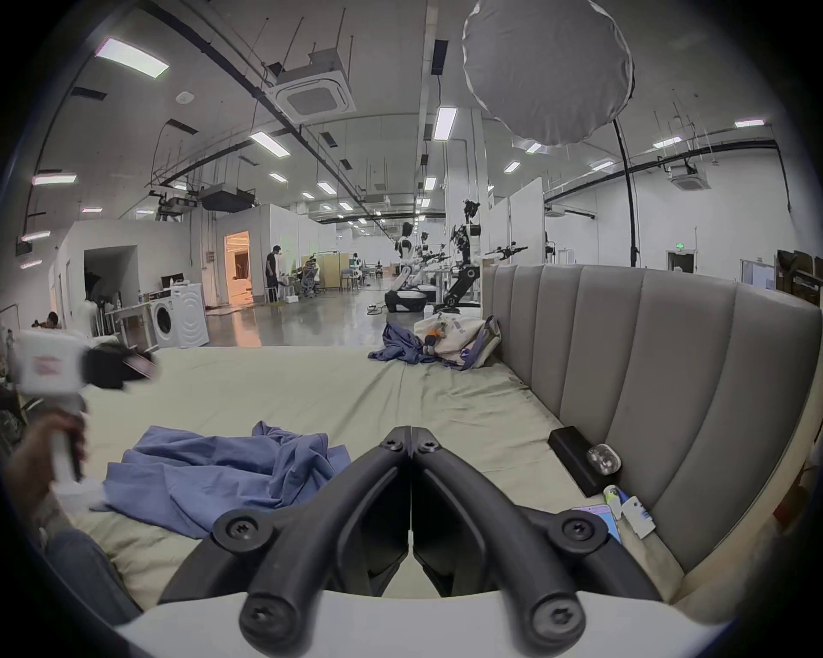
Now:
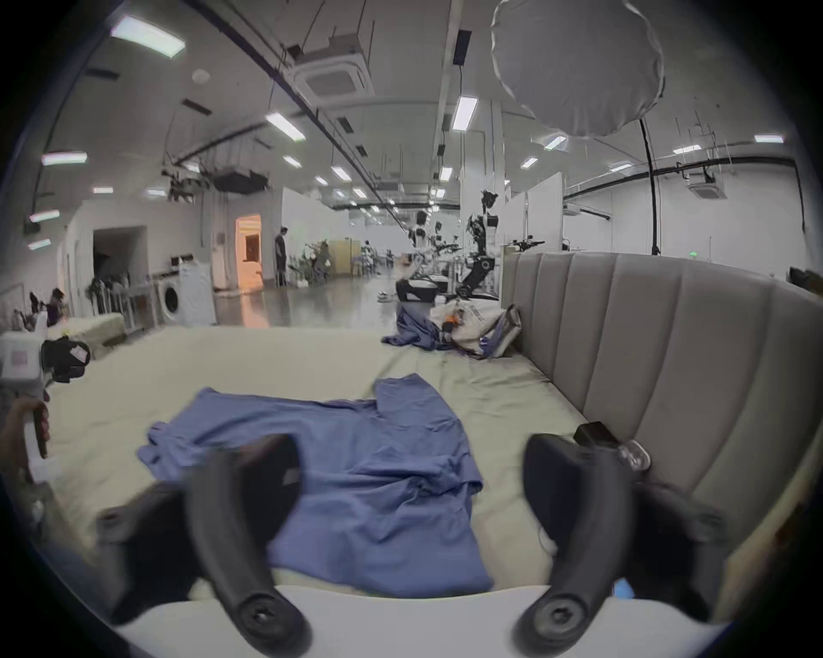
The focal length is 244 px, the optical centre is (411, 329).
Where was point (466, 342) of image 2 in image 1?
[448, 354]
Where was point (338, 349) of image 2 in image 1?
[326, 367]
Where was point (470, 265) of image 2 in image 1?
[455, 274]
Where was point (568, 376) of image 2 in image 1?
[544, 383]
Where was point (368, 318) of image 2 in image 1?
[359, 331]
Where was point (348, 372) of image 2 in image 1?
[336, 389]
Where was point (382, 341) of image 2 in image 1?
[369, 356]
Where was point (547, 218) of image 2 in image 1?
[530, 223]
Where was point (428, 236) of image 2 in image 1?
[414, 247]
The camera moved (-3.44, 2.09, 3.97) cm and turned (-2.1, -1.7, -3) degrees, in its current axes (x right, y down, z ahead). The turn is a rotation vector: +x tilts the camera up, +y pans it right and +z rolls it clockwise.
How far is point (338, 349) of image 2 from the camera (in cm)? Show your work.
Same point in image 1: (326, 367)
Lens distortion: small
Corrected for the turn = (326, 367) rotated by (2.1, 1.7, 3) degrees = (333, 353)
Disparity in x = 333 - 338 = -5 px, too small to triangulate
Estimated depth ~ 81.8 cm
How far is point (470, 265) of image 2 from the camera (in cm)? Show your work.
Same point in image 1: (455, 274)
Lens distortion: small
Corrected for the turn = (455, 274) rotated by (2.1, 1.7, 3) degrees = (466, 267)
Disparity in x = 466 - 470 = -4 px, too small to triangulate
Estimated depth ~ 254.7 cm
